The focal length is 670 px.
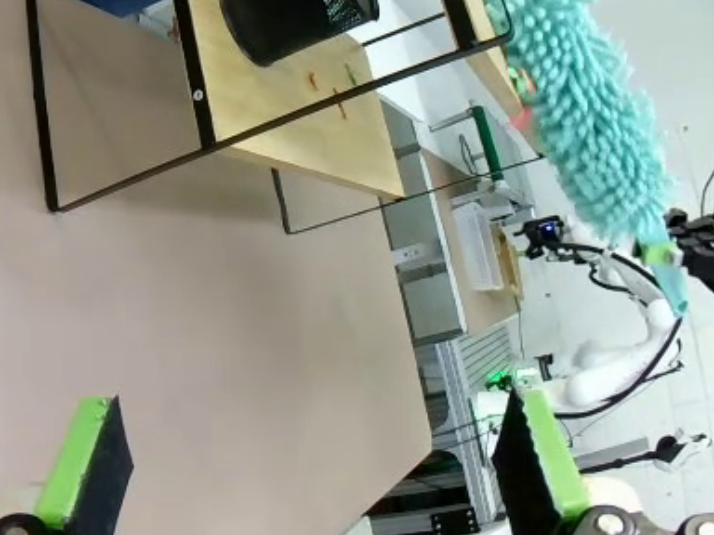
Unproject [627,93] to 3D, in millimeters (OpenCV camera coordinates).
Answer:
(220, -136, 499)

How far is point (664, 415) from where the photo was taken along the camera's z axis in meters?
4.01

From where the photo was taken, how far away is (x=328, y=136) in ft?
2.07

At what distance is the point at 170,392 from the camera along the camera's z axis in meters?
0.59

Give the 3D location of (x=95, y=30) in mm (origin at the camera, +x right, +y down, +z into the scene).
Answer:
(-261, -241, 613)

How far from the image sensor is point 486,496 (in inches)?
90.82

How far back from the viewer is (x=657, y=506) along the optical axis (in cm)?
396.6

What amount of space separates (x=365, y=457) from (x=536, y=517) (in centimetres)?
86.5

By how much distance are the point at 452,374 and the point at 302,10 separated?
2.06m

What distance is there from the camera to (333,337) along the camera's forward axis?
956 millimetres

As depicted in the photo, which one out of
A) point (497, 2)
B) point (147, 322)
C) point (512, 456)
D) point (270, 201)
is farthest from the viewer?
point (270, 201)

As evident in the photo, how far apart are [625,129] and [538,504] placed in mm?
458

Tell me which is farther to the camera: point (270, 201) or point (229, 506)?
point (270, 201)

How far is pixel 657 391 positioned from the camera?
158.71 inches

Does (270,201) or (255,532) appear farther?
(270,201)

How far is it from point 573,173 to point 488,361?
2.40m

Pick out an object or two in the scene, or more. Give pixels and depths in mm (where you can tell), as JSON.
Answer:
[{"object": "shelf", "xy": [290, 114]}, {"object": "duster", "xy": [590, 114], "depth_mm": 493}]

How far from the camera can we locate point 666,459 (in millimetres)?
2393
